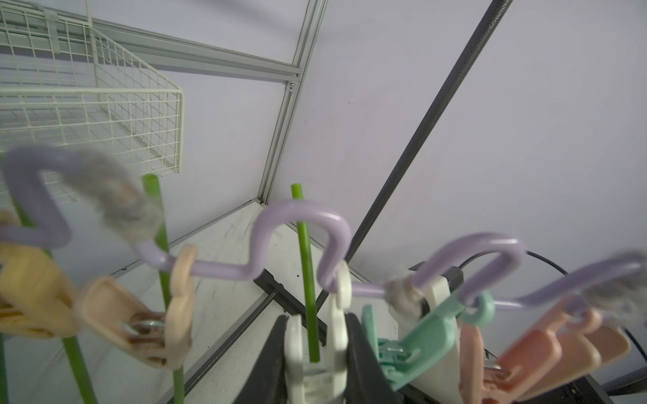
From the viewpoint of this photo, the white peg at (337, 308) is 8.7 centimeters away.
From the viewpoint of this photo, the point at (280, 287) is 52.1 centimeters away.
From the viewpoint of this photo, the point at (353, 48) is 53.8 centimeters away.
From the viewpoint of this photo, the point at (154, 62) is 30.7 centimeters away.
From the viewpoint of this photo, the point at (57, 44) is 22.0 centimeters away.
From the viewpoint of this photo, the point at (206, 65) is 37.2 centimeters away.
